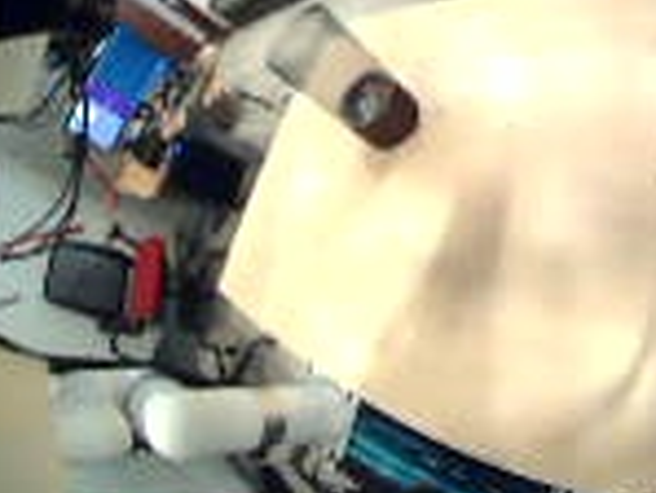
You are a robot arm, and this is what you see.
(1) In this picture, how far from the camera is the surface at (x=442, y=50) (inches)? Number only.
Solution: 20.1
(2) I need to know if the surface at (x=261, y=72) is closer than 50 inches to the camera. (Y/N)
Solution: N
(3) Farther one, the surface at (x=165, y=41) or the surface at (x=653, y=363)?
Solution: surface at (x=165, y=41)
